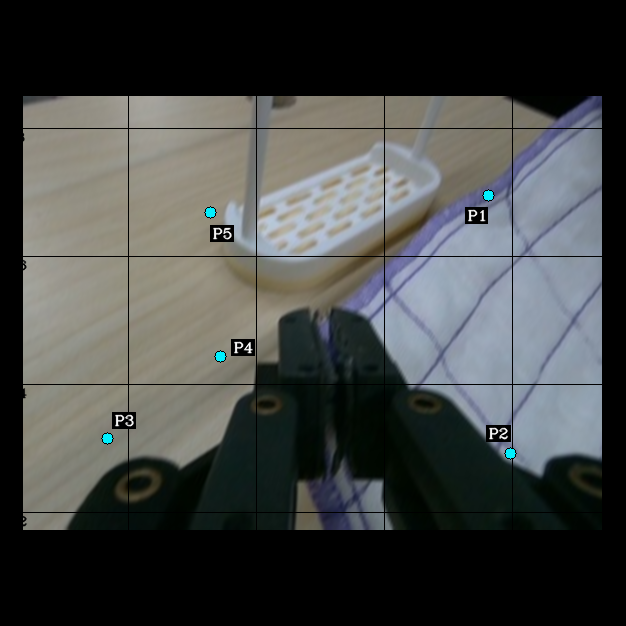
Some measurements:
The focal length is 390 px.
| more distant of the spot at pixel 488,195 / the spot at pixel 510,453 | spot at pixel 488,195 |
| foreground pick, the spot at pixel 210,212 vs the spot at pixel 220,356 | spot at pixel 220,356 |
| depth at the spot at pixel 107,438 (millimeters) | 150 |
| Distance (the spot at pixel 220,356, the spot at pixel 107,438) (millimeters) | 58 |
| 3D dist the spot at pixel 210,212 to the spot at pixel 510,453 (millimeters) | 209 |
